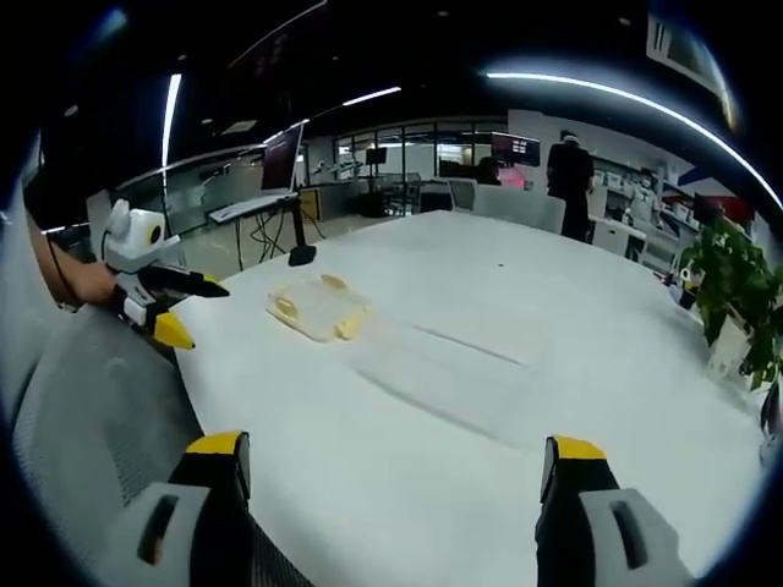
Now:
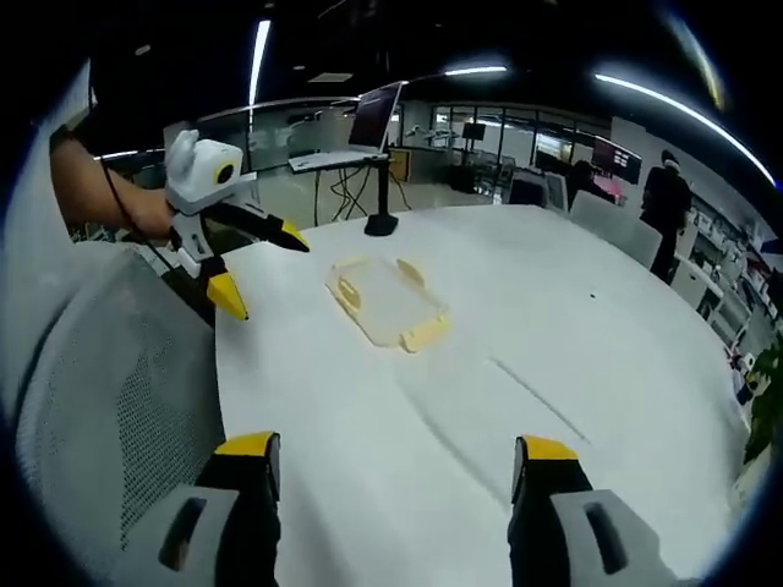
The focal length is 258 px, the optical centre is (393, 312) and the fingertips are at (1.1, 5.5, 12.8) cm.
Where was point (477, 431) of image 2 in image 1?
[421, 380]
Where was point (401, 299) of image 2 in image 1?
[331, 303]
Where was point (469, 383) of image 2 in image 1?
[403, 349]
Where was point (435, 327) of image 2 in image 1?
[362, 315]
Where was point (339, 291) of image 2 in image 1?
[278, 309]
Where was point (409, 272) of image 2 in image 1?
[333, 282]
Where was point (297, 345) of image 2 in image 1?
[251, 357]
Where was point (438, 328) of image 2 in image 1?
[365, 315]
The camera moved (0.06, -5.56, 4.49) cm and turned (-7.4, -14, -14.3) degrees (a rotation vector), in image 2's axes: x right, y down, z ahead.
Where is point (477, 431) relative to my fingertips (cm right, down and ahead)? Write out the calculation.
In image 1: (421, 380)
Lens distortion: too large to triangulate
Depth ≈ 20.3 cm
Right of the camera ≈ 7.5 cm
Down from the camera ≈ 10.5 cm
From the fingertips = (right, down, depth) − fingertips = (7.5, 10.5, 20.3) − (1.1, 5.5, 12.8) = (6.4, 5.0, 7.5) cm
Would closing now pinch that exact spot? no
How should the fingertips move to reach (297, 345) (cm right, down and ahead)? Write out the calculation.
In image 1: (251, 357)
Lens distortion: significant, but it mostly cancels in the depth
Without the rotation = (251, 357) rotated by (7.4, 14, 14.3) degrees = (323, 295)
Parallax in y = 295 − 345 = -50 px
Pixels from centre = 295 − 312 = -17 px
Depth = (focal length × move down − pixels from centre × move ahead) / parallax = (258 × (-5.56) − (-17) × 4.49) / (-50) = (-1434.48 − (-76.33)) / (-50) = -1358.15 / (-50) = 27.2 cm
Right of the camera ≈ -10.7 cm
Down from the camera ≈ 3.6 cm
From the fingertips = (right, down, depth) − fingertips = (-10.7, 3.6, 27.2) − (1.1, 5.5, 12.8) = (-11.8, -1.9, 14.4) cm
Would closing now pinch that exact spot? no
